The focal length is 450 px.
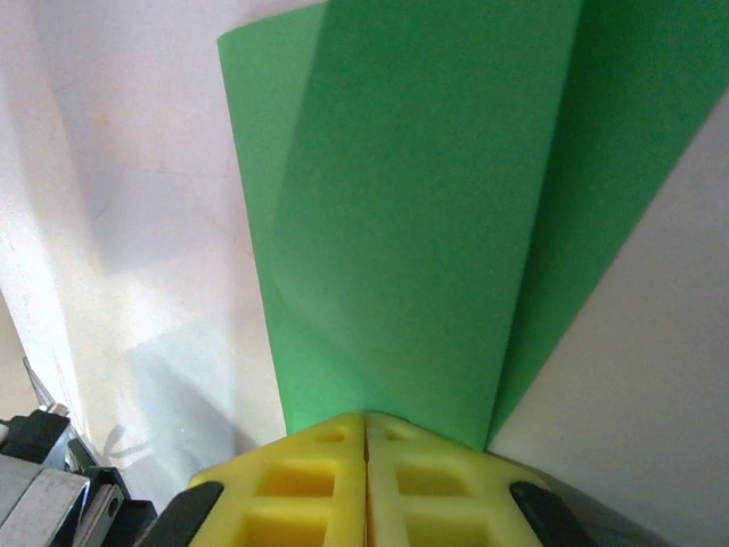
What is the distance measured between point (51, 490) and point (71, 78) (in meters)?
0.135

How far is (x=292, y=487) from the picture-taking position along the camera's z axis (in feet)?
0.240

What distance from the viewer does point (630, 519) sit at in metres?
0.060

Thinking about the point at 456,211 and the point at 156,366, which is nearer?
the point at 456,211

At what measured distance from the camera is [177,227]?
13.2 cm

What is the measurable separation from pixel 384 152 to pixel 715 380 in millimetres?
50

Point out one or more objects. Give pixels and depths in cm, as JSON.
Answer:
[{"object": "paper", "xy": [422, 217], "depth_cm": 6.7}]

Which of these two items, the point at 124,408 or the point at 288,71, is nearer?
the point at 288,71

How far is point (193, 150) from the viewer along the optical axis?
11.2cm

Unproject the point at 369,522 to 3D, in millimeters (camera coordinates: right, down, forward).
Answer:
(1, 35, 63)

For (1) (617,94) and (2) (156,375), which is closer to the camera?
(1) (617,94)

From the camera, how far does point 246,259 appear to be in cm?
11.0

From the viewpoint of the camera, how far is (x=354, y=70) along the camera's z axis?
0.066 meters

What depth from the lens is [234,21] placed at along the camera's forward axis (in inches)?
3.37

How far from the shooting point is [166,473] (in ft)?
0.776

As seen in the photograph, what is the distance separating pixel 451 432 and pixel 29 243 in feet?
1.125

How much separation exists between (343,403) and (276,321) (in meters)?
0.025

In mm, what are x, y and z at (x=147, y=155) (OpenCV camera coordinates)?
(-63, -35, 131)
